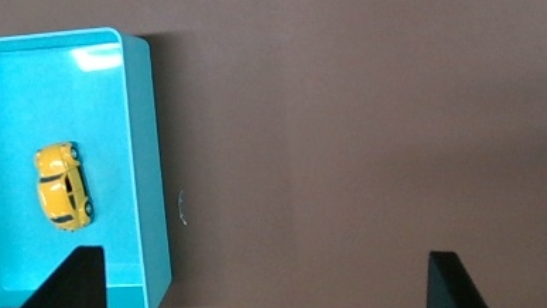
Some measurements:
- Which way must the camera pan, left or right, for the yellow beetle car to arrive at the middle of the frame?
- left
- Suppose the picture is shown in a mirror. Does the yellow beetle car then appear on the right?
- yes
